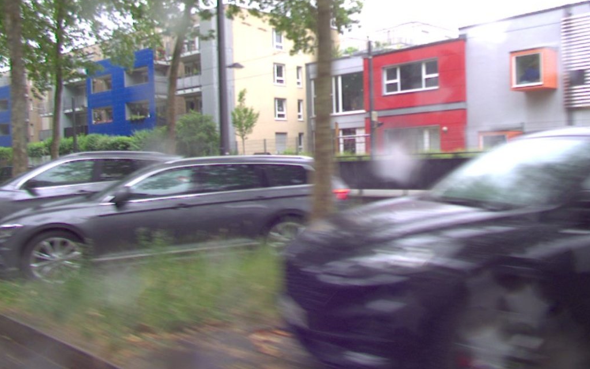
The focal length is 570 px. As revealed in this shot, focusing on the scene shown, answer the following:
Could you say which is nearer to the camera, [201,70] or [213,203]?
[213,203]

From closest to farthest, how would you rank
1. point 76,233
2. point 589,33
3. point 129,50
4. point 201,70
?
point 76,233
point 589,33
point 129,50
point 201,70

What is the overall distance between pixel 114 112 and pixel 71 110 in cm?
852

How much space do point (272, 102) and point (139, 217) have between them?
39902mm

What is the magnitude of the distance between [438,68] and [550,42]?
6078 mm

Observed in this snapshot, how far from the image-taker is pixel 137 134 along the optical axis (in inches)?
1711

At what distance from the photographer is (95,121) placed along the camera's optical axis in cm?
5494

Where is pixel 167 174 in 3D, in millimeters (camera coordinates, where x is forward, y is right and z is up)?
(7346, -1560, 117)

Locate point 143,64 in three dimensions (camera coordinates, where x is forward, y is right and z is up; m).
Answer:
(48.48, -12.33, 9.58)

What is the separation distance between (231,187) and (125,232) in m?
1.37

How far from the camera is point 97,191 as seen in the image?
859 centimetres

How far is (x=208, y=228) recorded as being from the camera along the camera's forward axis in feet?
24.3

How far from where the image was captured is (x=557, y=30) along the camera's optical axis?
81.7ft

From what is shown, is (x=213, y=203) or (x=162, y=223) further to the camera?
(x=213, y=203)

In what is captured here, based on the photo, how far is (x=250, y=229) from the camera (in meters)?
7.47

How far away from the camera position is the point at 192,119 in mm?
37630

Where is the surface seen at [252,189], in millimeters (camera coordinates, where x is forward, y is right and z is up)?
(7520, -543, -66)

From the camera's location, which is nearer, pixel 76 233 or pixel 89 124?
pixel 76 233

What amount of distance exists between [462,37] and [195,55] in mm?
22837

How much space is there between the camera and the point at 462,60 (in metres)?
28.5

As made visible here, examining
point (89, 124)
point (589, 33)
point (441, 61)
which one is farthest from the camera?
point (89, 124)

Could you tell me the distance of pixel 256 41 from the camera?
45312 millimetres

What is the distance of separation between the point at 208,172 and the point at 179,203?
1.78ft
